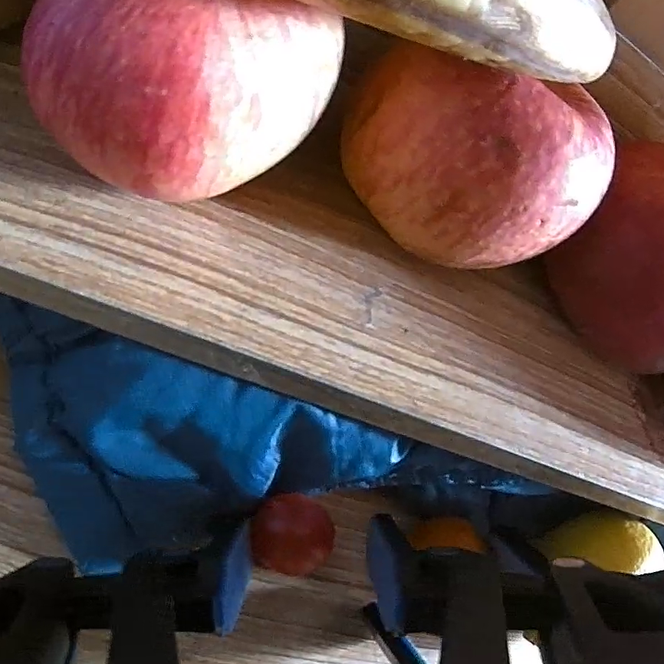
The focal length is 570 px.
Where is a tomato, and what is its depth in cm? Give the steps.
Position in the image: (293, 531)
Endpoints: (251, 521), (332, 547)
Apparent size = sqrt((332 - 251)**2 + (547 - 521)**2) = 85 px
Real size ~ 2.5 cm
Distance = focal length * real size / apparent size = 570 * 2.5 / 85 = 16.8 cm
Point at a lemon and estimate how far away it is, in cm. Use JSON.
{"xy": [608, 538], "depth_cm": 16.8}
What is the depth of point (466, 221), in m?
0.11
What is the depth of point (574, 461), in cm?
14.3
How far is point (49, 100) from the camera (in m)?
0.08
